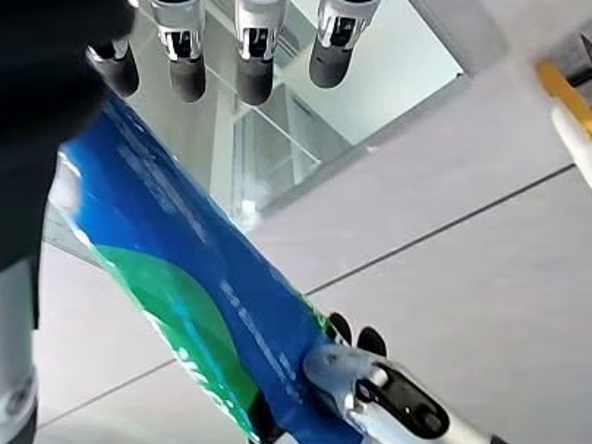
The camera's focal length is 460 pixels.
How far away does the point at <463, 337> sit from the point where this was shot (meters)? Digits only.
0.980
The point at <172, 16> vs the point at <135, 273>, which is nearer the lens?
point at <172, 16>
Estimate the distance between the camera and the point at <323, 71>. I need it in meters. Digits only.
0.200
